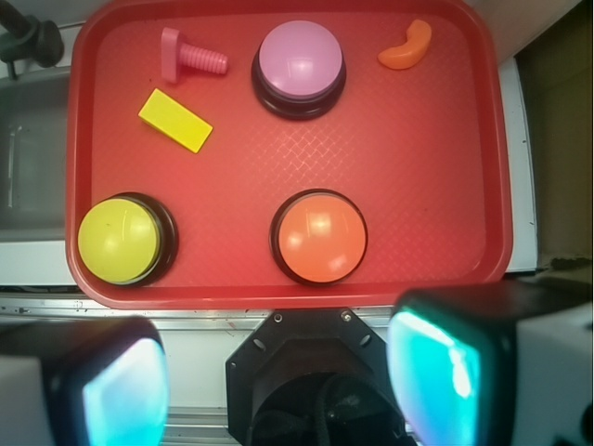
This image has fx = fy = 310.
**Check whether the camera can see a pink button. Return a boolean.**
true

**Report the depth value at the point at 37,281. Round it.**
Along the camera's viewing axis, the point at 37,281 is 29 cm out.

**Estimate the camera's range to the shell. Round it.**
There isn't a shell in this view.

